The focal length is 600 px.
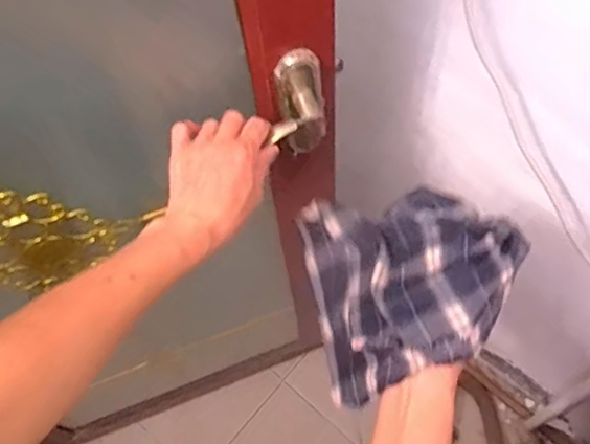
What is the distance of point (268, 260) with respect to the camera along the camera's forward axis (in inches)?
41.49

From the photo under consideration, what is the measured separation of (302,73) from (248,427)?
0.948 metres

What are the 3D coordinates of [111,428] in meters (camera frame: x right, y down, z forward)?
(-0.402, 0.453, 1.317)

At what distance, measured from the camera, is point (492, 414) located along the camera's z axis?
4.247ft

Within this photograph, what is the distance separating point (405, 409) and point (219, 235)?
20.2 cm

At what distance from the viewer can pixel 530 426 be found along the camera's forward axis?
1.213 meters

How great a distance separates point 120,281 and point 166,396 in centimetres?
95.4

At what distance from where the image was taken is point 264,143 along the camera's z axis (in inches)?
21.71

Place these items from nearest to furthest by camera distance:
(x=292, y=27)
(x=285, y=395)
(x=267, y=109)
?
(x=292, y=27) < (x=267, y=109) < (x=285, y=395)

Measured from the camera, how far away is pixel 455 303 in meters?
0.454

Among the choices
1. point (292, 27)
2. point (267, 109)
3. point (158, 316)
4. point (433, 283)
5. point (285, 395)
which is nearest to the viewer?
point (433, 283)

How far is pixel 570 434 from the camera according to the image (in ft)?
3.891

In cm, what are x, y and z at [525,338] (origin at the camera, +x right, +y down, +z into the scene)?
(38.9, 19.7, 101.3)

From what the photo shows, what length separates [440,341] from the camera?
45.2cm

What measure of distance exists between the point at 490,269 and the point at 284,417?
3.046 feet

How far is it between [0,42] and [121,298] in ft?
0.817

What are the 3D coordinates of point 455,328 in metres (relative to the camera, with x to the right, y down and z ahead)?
(0.120, 0.080, 0.450)

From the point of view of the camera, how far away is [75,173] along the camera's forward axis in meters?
0.635

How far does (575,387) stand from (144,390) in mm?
841

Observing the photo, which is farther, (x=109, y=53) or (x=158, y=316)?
(x=158, y=316)

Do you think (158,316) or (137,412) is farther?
(137,412)

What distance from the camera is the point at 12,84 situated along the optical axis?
53.5 centimetres

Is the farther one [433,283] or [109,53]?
[109,53]
